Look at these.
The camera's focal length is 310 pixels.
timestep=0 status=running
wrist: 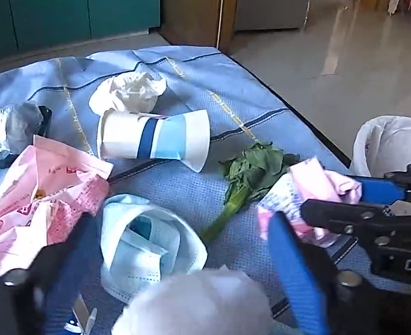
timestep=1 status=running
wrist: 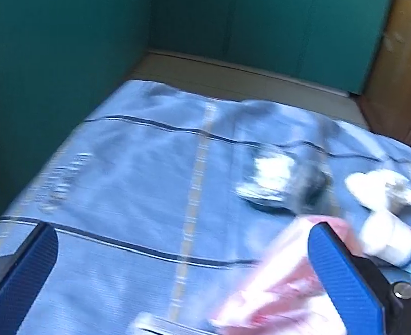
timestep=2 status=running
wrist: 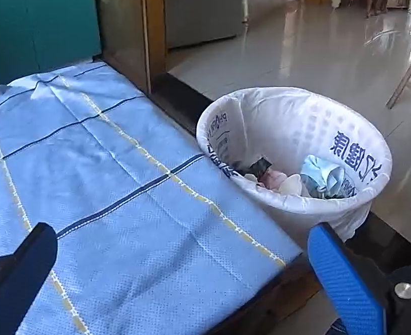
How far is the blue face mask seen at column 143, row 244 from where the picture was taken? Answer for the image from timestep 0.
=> 7.0 in
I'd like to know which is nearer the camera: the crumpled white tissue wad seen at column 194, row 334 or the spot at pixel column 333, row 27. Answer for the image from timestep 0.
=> the crumpled white tissue wad seen at column 194, row 334
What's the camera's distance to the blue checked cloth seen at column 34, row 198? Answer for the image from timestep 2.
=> 11.4 in
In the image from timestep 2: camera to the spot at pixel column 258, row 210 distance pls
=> 11.7 in
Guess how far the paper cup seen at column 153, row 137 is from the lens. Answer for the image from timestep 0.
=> 9.0 in
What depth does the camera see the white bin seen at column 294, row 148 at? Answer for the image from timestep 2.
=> 22.2 in
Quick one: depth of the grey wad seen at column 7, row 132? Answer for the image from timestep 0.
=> 9.1 in
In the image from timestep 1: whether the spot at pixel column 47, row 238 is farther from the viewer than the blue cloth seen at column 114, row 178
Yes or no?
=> no
